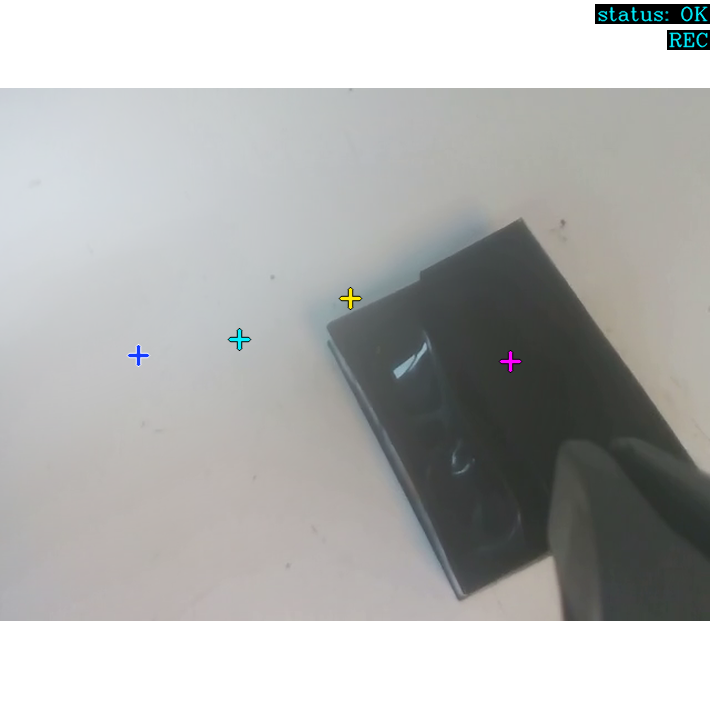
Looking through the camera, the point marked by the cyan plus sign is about 17 inches away.
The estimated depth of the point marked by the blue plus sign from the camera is 17 inches.
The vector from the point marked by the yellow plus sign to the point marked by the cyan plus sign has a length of 3 inches.
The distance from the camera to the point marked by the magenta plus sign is 14 inches.
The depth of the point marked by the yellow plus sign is 17 inches.
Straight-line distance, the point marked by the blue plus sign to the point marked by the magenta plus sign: 9 inches.
